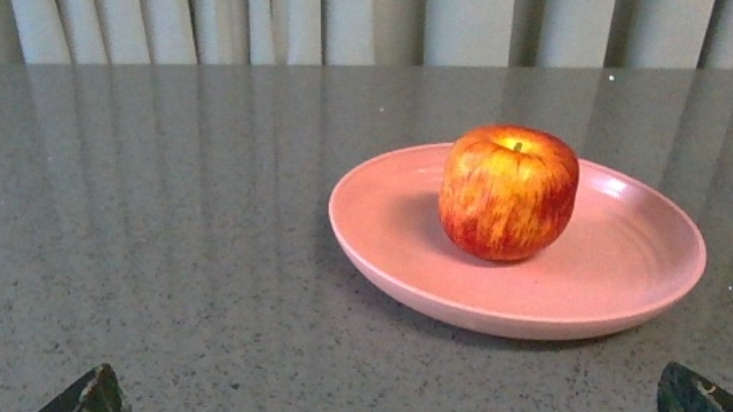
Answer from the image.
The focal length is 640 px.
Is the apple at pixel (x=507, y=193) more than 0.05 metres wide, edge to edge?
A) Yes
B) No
A) Yes
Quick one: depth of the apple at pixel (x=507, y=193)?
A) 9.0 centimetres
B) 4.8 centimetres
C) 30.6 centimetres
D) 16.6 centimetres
C) 30.6 centimetres
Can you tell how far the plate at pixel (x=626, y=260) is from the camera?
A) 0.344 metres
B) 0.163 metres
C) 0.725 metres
A) 0.344 metres
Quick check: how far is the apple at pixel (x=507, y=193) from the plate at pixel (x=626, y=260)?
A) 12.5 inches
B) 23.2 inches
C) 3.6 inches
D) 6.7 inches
C) 3.6 inches
